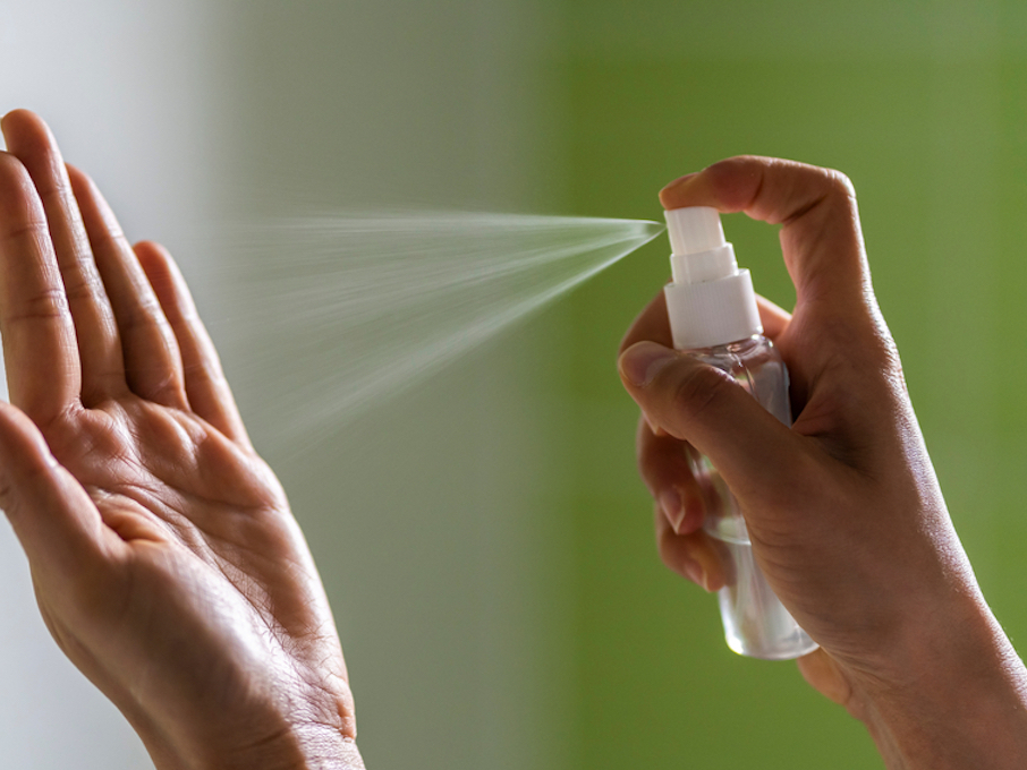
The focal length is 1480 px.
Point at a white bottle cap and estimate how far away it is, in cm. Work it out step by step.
Pixel: (706, 284)
Edge pixels: (689, 208), (721, 345)
Span in pixels = √((721 - 689)² + (345 - 208)²) = 141 px
Real span ≈ 3.7 cm
Distance = focal length × real span / span in pixels = 1480 × 3.7 / 141 = 38.8 cm
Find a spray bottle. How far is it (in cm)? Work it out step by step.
Pixel: (762, 375)
Edge pixels: (701, 208), (762, 656)
Span in pixels = √((762 - 701)² + (656 - 208)²) = 452 px
Real span ≈ 12.1 cm
Distance = focal length × real span / span in pixels = 1480 × 12.1 / 452 = 39.6 cm
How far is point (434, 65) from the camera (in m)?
0.579
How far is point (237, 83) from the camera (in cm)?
49.2
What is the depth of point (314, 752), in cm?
37.4
